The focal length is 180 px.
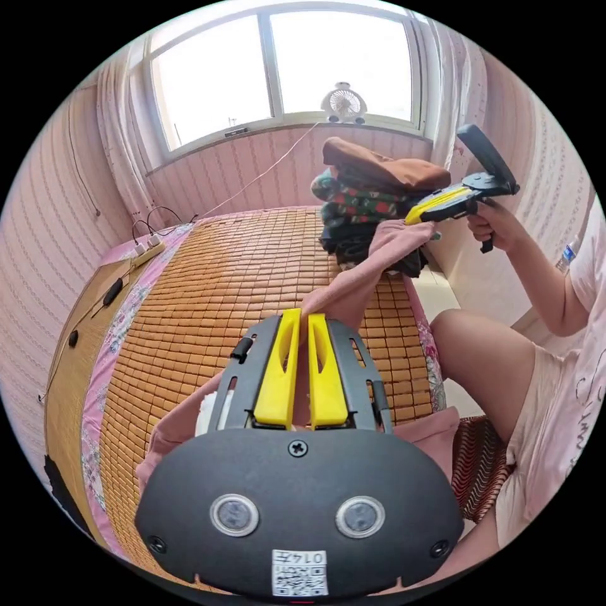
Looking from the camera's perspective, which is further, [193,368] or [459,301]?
[459,301]

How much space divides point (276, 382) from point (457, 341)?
0.415m

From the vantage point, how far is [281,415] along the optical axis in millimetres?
60

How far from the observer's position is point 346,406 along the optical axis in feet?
0.210

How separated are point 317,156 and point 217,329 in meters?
1.138

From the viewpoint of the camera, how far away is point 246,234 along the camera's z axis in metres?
0.610

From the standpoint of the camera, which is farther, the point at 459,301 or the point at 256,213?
the point at 459,301

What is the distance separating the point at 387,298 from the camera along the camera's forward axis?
41.4 centimetres

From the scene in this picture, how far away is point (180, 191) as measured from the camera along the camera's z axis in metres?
1.004

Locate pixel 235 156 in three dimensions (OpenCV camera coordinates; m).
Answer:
(-0.458, -1.000, 0.848)

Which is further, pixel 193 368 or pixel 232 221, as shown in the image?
pixel 232 221

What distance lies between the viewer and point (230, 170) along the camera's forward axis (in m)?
0.928

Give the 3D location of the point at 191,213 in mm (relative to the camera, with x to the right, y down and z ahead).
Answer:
(-955, -801, 1178)

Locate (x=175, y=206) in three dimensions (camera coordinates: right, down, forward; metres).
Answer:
(-1.094, -0.860, 1.098)

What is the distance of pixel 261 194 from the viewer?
1.085 metres

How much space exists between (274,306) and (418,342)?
34.3 cm

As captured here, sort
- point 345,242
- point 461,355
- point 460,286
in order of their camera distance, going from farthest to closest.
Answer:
point 460,286 > point 345,242 > point 461,355

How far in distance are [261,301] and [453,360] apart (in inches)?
18.71

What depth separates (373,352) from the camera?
344 mm

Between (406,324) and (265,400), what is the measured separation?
1.292 feet

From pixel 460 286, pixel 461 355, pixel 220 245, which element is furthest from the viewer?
pixel 460 286

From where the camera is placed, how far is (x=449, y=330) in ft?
1.090

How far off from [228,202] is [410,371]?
1473 millimetres
